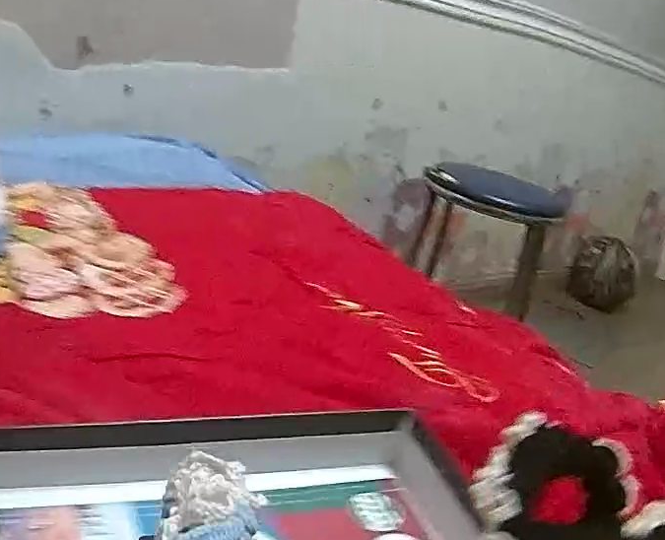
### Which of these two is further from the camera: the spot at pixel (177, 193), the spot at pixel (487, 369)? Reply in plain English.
Of the spot at pixel (177, 193) and the spot at pixel (487, 369), the more remote from the camera is the spot at pixel (177, 193).

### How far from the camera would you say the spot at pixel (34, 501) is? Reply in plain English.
The spot at pixel (34, 501) lies at roughly 13.3 inches from the camera.

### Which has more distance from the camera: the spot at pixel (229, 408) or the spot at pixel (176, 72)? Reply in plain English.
Comparing the spot at pixel (229, 408) and the spot at pixel (176, 72), the more distant object is the spot at pixel (176, 72).

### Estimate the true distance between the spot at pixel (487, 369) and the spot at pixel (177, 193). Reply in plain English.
As the crow flies, the spot at pixel (487, 369) to the spot at pixel (177, 193) is 16.4 inches.

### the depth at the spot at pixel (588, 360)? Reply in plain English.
Measured from the camera, the spot at pixel (588, 360) is 78.8 inches away.

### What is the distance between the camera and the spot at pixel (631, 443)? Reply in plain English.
The depth at the spot at pixel (631, 443) is 20.7 inches.

